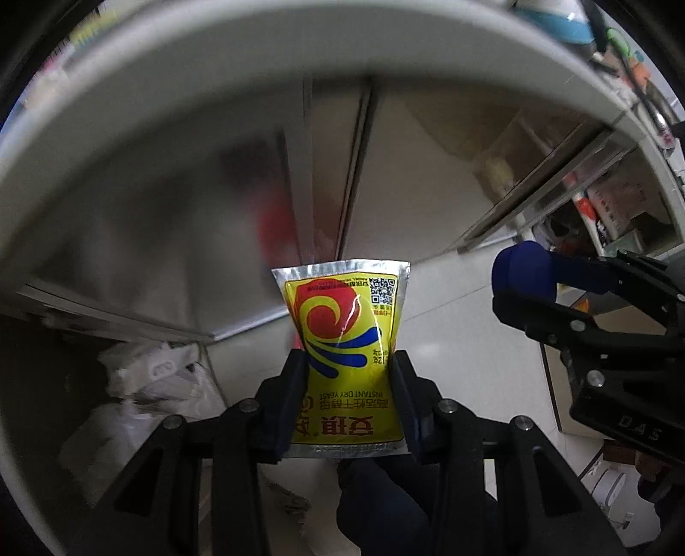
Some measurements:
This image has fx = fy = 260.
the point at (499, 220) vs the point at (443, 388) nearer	the point at (499, 220)
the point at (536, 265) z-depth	0.101 m
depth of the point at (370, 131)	0.180 m
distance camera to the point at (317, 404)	0.097 m
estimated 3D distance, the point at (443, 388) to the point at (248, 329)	0.631 m
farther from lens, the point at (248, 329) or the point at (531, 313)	the point at (248, 329)
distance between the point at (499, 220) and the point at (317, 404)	0.767 m
